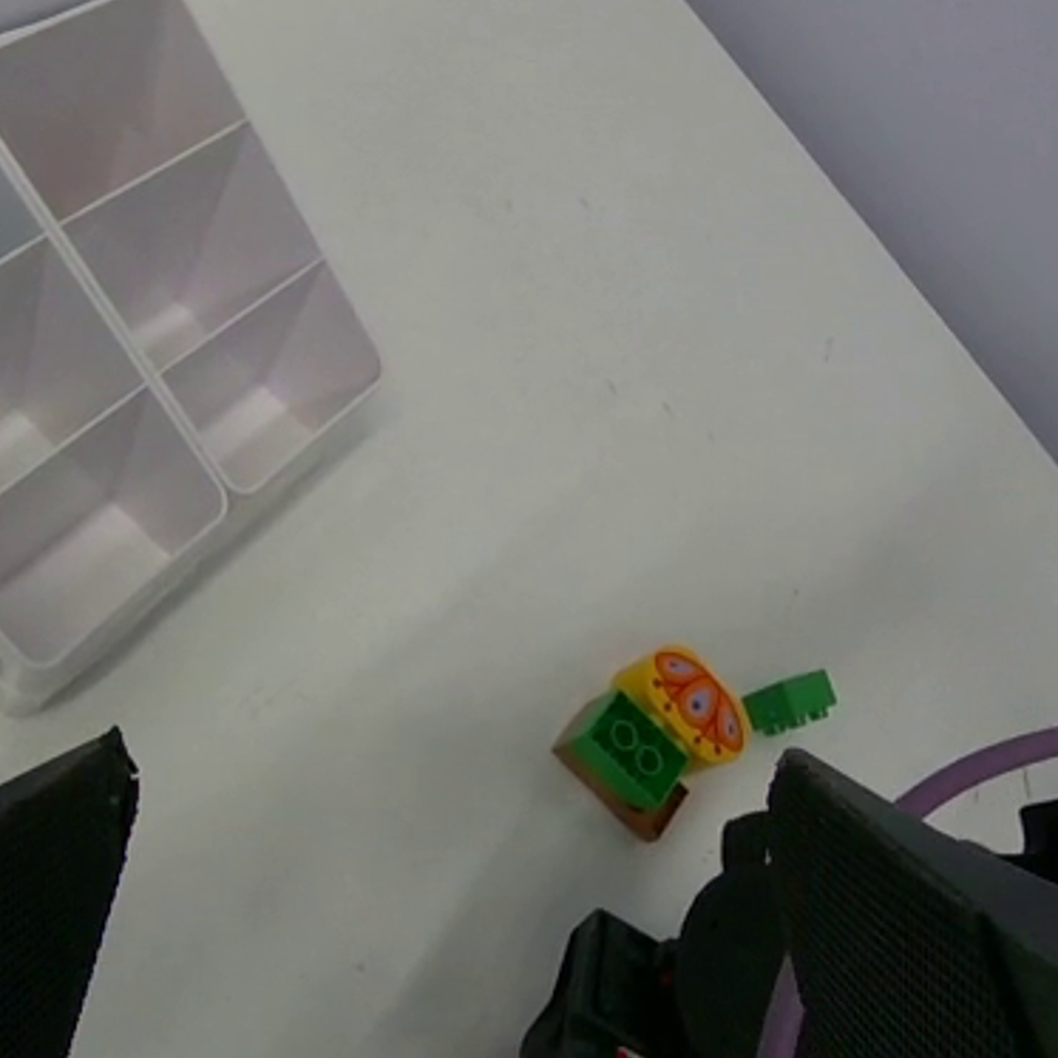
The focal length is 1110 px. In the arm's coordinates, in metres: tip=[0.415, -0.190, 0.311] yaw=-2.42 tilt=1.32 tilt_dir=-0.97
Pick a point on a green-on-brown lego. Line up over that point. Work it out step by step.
Green-on-brown lego: pixel (619, 755)
Going straight down, the gripper lands at: (117, 979)
Offset right in the picture: about 0.198 m
Offset up in the picture: about 0.107 m
Picture right, in the arm's axes = (cos(yaw), sin(yaw)) = (cos(-2.42), sin(-2.42)) = (-0.751, -0.661)
Picture up, in the arm's axes = (-sin(yaw), cos(yaw)) = (0.661, -0.751)
Move = offset right * picture right + offset up * picture up = 0.198 * (-0.751, -0.661) + 0.107 * (0.661, -0.751) = (-0.078, -0.211) m
New position = tip + move = (0.415, -0.190) + (-0.078, -0.211) = (0.337, -0.401) m
Length of the move = sqrt((-0.078)^2 + (-0.211)^2) = 0.225 m
Lined up before moving (within 0.02 m)? 0.225 >= 0.02, so no
